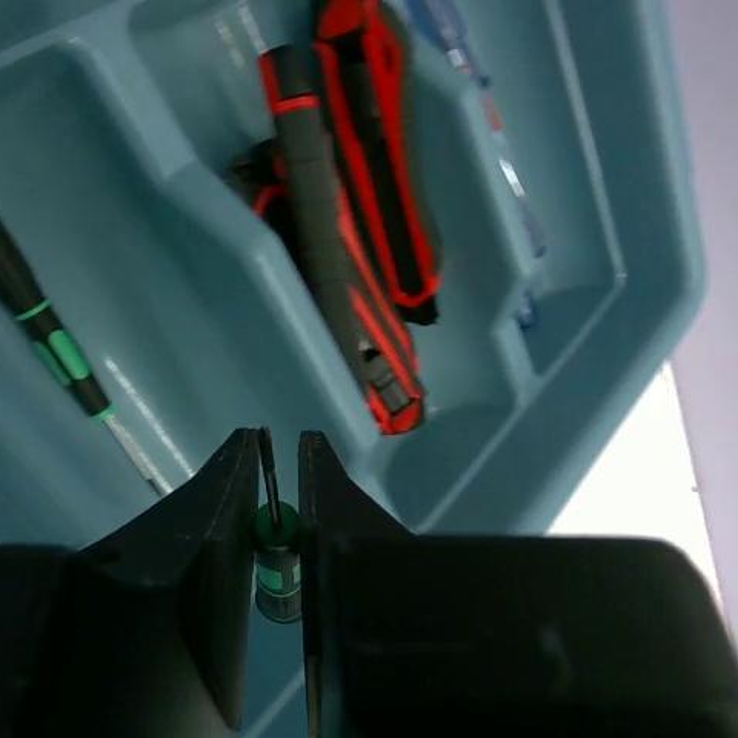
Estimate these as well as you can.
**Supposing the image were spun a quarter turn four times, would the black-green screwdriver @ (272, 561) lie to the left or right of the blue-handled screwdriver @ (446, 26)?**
Left.

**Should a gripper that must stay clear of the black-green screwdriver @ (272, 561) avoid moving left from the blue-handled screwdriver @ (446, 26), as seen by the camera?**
Yes.

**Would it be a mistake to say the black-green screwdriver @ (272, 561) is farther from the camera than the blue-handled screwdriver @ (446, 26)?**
Yes.

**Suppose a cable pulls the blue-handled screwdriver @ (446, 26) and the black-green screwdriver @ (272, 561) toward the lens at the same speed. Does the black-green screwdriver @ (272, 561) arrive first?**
Yes.

